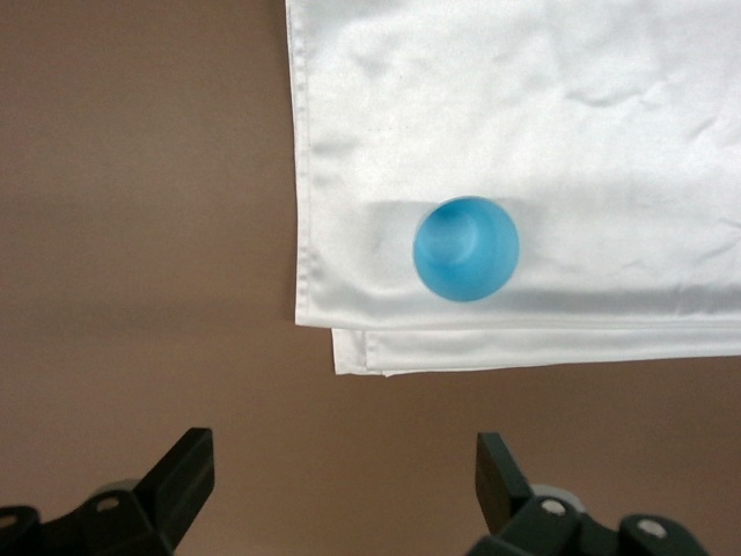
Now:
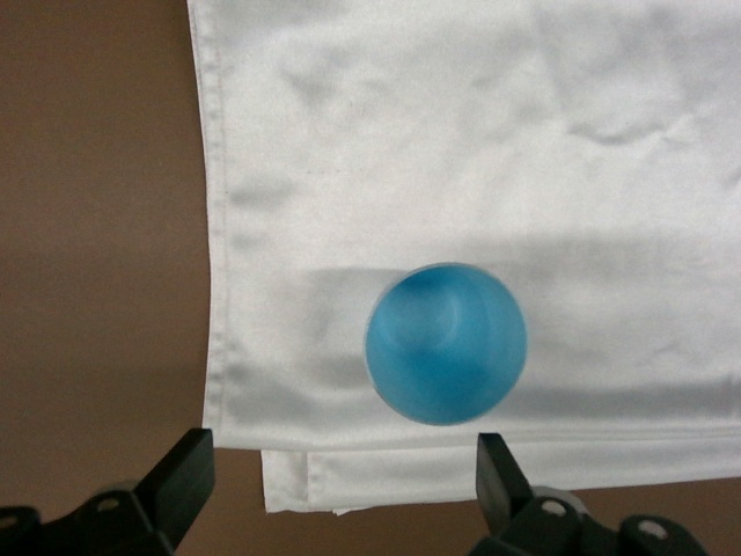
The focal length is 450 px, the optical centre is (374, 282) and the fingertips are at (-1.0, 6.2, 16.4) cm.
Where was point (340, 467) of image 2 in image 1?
[389, 342]
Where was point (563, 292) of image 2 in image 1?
[555, 220]
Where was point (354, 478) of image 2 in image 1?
[399, 350]
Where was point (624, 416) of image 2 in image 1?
[595, 312]
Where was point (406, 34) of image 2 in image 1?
[444, 21]
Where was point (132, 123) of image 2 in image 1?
[240, 93]
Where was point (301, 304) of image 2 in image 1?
[363, 226]
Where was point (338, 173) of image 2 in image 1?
[390, 130]
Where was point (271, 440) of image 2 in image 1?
[342, 321]
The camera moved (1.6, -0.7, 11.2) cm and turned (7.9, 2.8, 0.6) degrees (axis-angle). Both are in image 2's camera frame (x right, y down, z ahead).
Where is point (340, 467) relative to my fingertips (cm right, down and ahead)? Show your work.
Match in image 1: (389, 342)
Lens distortion: small
With the camera's turn undone = (389, 342) rotated by (-7.9, -2.8, -0.6) degrees = (368, 407)
Disparity in y = 407 − 467 = -60 px
Pixels from centre = 407 − 282 = 125 px
Depth = (focal length × move down − pixels from centre × move ahead) ÷ disparity = (450 × (-0.7) − 125 × 11.2) ÷ (-60) = (-315 − 1400) ÷ (-60) = -1715 ÷ (-60) = 28.6 cm
Right of the camera = (x − centre x) × depth ÷ focal length = (340 − 374) × 28.6 ÷ 450 = -2.2 cm
Down from the camera = (y − centre y) × depth ÷ focal length = (467 − 282) × 28.6 ÷ 450 = 11.8 cm
From the fingertips = (right, down, depth) − fingertips = (-2.2, 11.8, 28.6) − (-1.0, 6.2, 16.4) = (-1.2, 5.6, 12.2) cm
Would the fingertips close on that exact spot? no
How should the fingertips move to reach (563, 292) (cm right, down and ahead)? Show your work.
Match in image 1: (555, 220)
Lens distortion: small
With the camera's turn undone = (555, 220) rotated by (-7.9, -2.8, -0.6) degrees = (528, 281)
Disparity in x = 528 − 563 = -35 px
Pixels from centre = 528 − 374 = 154 px
Depth = (focal length × move right − pixels from centre × move ahead) ÷ disparity = (450 × 1.6 − 154 × 11.2) ÷ (-35) = (720 − 1724.8) ÷ (-35) = -1004.8 ÷ (-35) = 28.7 cm
Right of the camera = (x − centre x) × depth ÷ focal length = (563 − 374) × 28.7 ÷ 450 = 12.1 cm
Down from the camera = (y − centre y) × depth ÷ focal length = (292 − 282) × 28.7 ÷ 450 = 0.6 cm
From the fingertips = (right, down, depth) − fingertips = (12.1, 0.6, 28.7) − (-1.0, 6.2, 16.4) = (13.1, -5.6, 12.3) cm
Would the fingertips close on that exact spot? no
